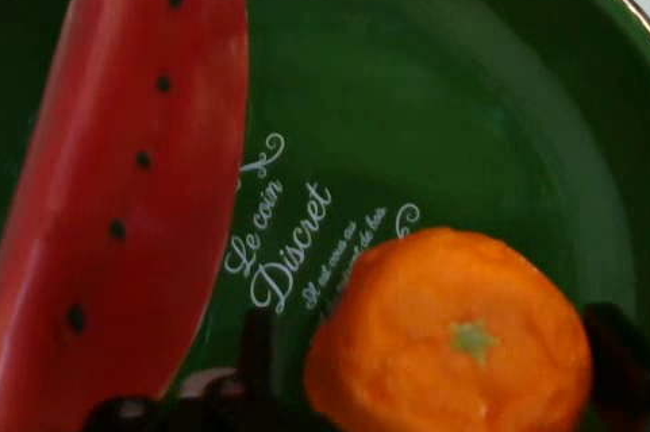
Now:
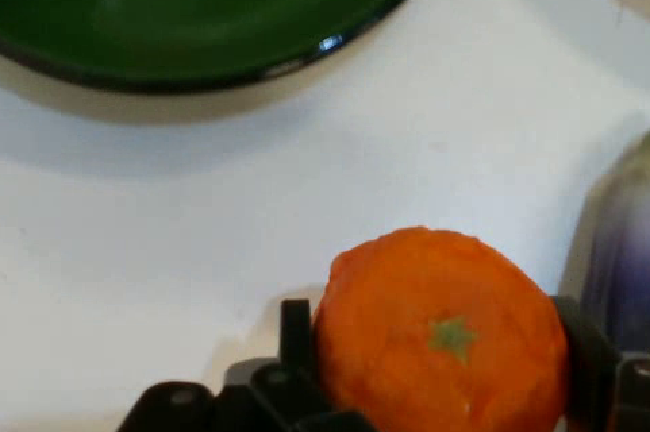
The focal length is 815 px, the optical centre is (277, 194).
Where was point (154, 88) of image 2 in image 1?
out of view
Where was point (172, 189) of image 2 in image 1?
out of view
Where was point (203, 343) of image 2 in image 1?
out of view
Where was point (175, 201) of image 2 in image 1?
out of view
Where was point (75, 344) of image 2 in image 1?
out of view
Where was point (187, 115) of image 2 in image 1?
out of view
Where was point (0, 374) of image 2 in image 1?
out of view
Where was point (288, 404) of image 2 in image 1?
on the gripper
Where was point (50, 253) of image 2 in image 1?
out of view
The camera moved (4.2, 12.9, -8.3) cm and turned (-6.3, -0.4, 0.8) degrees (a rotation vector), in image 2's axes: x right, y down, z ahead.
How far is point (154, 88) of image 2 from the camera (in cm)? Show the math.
In image 1: out of view, so can't triangulate
Depth by eye ≈ 26.3 cm
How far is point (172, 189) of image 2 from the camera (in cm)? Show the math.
In image 1: out of view, so can't triangulate
Depth by eye ≈ 28.8 cm
